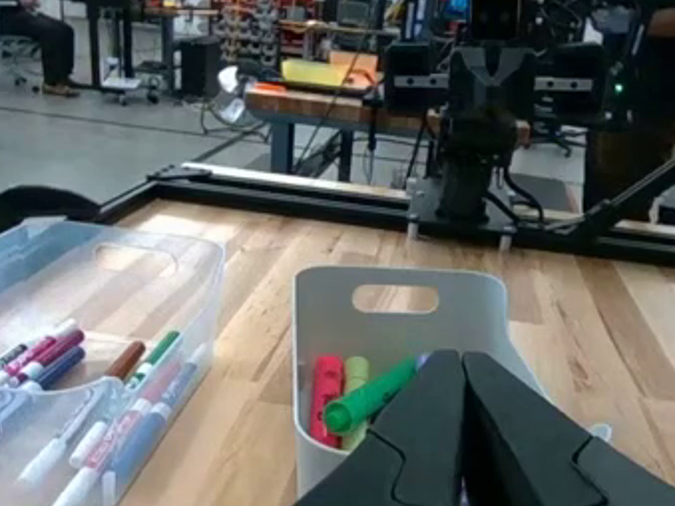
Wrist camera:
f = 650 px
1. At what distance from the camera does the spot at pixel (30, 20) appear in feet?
17 feet
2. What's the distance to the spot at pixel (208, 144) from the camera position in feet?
16 feet
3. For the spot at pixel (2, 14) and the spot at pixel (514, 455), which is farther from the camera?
The spot at pixel (2, 14)
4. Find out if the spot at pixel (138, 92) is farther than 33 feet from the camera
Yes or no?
No
